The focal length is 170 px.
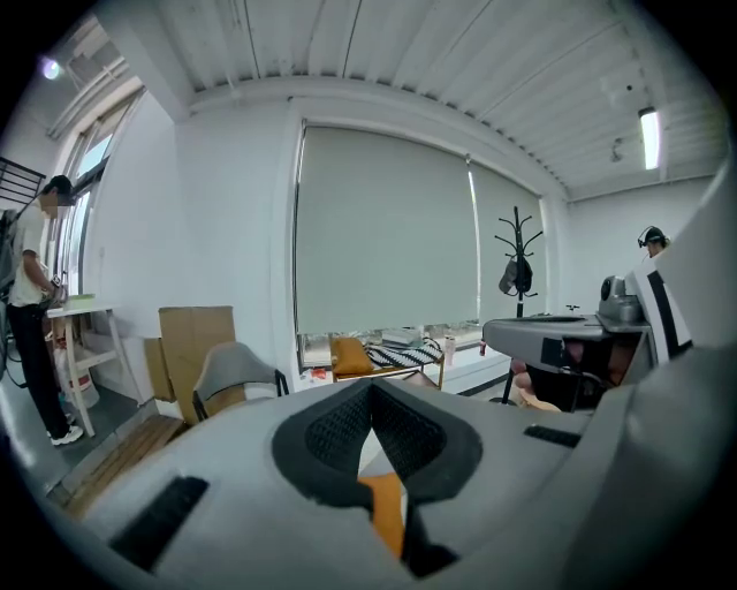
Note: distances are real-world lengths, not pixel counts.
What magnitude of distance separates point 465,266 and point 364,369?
1391 millimetres

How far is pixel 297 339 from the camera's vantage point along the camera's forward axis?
1.274 metres

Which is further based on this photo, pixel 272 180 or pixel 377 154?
pixel 377 154

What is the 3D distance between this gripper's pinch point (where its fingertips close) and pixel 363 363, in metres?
0.767

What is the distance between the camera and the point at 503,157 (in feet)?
4.772

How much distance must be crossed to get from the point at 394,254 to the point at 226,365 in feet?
4.715

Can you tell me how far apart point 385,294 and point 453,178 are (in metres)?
1.413

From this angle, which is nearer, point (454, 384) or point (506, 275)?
point (506, 275)

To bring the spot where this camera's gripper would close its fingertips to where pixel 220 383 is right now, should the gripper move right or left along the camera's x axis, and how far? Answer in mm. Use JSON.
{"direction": "left", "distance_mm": 907}

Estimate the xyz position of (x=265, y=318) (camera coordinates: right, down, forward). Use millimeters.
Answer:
(-659, 144, 1006)

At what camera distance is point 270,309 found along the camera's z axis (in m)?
1.010

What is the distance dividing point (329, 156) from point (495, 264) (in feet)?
6.492

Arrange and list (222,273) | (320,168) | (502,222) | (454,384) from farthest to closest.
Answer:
(502,222) → (454,384) → (320,168) → (222,273)

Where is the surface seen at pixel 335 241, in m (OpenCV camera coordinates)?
(-0.253, -0.415, 1.268)

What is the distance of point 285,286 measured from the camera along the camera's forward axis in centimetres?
101.0

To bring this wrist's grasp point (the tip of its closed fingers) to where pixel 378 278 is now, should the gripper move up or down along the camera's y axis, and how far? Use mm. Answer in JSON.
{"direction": "up", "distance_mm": 194}

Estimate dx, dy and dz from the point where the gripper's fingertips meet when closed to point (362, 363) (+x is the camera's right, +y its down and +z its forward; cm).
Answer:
(-4.2, 28.0, 71.3)

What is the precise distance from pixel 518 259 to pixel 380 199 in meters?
1.222

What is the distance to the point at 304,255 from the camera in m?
1.222

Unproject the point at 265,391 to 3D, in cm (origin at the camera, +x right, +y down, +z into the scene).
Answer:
(-73.1, 67.3, 103.0)

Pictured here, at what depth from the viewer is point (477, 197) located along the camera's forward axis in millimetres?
1572

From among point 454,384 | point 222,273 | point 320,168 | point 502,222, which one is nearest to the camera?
point 222,273

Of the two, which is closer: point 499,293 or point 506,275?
point 506,275

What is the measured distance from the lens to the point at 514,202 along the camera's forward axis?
174.9cm

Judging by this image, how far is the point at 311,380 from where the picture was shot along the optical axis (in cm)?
120.1

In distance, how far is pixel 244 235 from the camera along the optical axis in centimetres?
93.8

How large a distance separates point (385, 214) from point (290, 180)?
76.4cm
